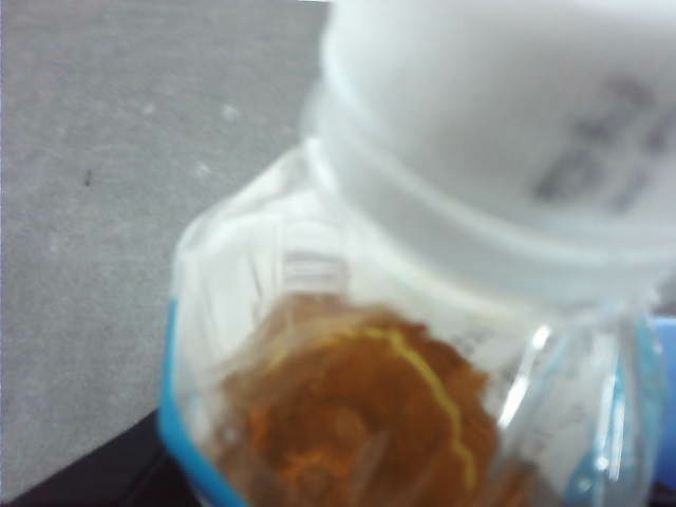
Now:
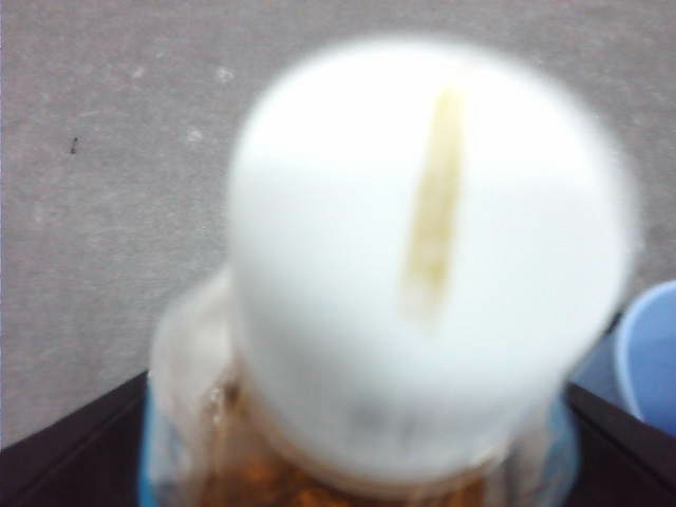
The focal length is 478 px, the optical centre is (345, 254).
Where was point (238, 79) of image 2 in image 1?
[244, 117]
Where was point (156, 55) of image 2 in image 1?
[167, 93]
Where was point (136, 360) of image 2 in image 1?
[144, 386]
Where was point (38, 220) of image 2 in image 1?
[53, 249]
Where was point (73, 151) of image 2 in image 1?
[87, 184]
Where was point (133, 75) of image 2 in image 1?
[144, 112]
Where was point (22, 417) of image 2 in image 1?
[35, 440]
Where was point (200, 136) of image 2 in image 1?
[208, 171]
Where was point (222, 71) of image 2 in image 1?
[229, 109]
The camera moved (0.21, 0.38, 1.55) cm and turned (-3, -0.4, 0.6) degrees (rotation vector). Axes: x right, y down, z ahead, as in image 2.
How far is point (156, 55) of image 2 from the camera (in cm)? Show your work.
In image 1: (167, 93)
Lens distortion: small
Without the rotation = (167, 93) rotated by (3, 0.4, -0.6) degrees = (166, 67)
Disparity in y = 67 - 55 = 12 px
Pixels from centre = 67 - 254 = -187 px
Depth = (focal length * move down - pixels from centre * move ahead) / disparity = (478 * 0.38 - (-187) * 1.55) / 12 = (181.64 - (-289.85)) / 12 = 471.49 / 12 = 39.3 cm
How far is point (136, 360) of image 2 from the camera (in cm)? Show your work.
In image 1: (144, 386)
Lens distortion: small
Without the rotation = (144, 386) rotated by (3, 0.4, -0.6) degrees = (152, 361)
Disparity in x = 152 - 136 = 16 px
Pixels from centre = 152 - 345 = -193 px
Depth = (focal length * move right - pixels from centre * move ahead) / disparity = (478 * 0.21 - (-193) * 1.55) / 16 = (100.38 - (-299.15)) / 16 = 399.53 / 16 = 25.0 cm
